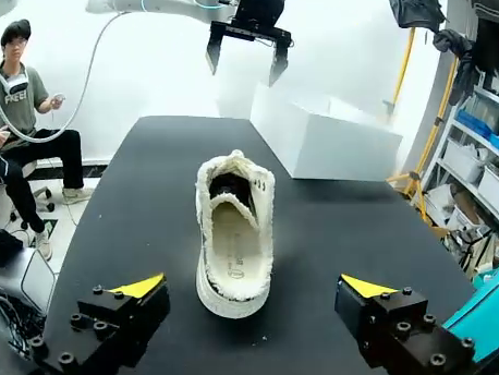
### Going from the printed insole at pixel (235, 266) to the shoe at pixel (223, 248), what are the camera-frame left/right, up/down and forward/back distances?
1.5 cm left, 1.7 cm up, 1.8 cm forward

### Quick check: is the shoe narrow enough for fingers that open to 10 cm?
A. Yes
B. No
A. Yes

